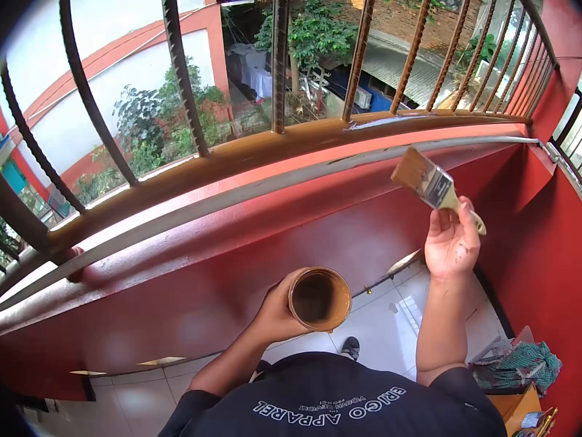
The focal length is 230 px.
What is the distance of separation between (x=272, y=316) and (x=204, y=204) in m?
0.183

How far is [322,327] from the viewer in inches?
10.54

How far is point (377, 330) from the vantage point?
129.7 cm

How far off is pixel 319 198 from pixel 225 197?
135 millimetres

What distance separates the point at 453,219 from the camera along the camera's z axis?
0.918ft

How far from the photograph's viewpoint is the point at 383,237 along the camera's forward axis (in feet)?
5.176

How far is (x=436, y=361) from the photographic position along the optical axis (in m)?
0.266

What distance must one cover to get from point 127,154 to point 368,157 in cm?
615.2

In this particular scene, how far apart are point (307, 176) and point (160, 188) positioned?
0.653 ft

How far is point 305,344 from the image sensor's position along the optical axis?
1262mm

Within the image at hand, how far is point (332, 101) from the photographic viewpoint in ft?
19.748

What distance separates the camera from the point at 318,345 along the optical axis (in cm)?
124.3

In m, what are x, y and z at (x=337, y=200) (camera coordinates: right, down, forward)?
(0.068, -0.027, 0.327)

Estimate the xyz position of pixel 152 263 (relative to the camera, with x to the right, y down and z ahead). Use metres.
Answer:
(-0.198, 0.062, 0.271)

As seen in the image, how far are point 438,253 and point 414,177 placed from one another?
5.27 inches

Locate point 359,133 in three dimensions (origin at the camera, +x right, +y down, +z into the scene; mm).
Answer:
(97, -122, 294)

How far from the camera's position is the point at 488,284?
117.1cm
